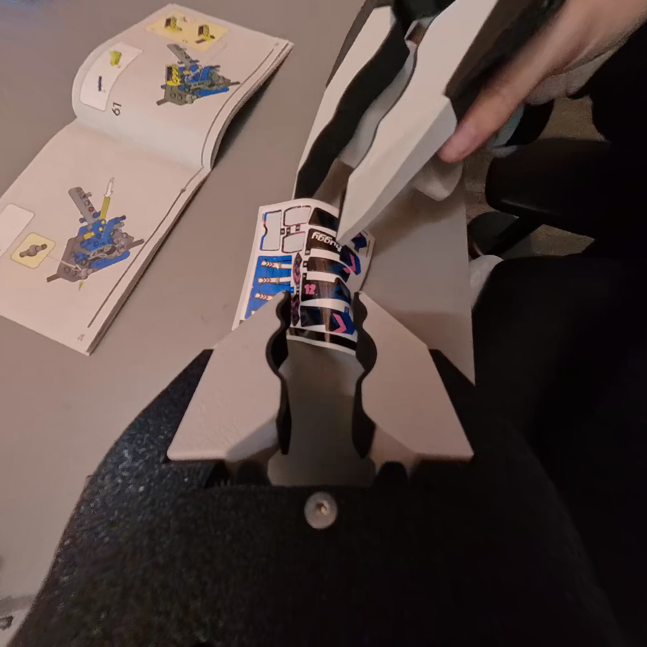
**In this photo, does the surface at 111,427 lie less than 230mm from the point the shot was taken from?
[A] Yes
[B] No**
[A]

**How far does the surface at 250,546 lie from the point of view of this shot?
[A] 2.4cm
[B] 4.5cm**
[B]

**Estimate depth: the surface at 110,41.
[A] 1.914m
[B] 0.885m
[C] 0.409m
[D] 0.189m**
[D]

